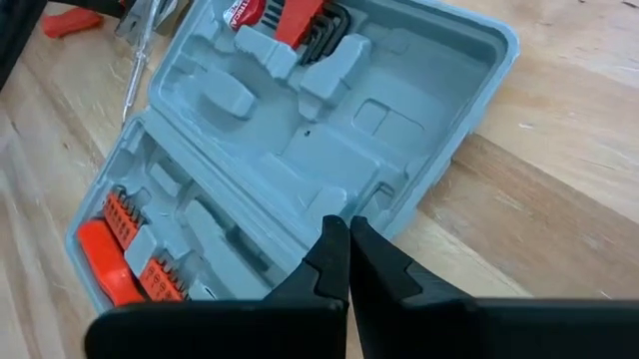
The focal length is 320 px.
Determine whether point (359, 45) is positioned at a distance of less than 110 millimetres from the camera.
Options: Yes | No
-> No
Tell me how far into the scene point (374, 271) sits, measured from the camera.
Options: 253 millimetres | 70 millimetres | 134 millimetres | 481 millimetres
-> 70 millimetres
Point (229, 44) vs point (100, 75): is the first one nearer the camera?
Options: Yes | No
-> Yes
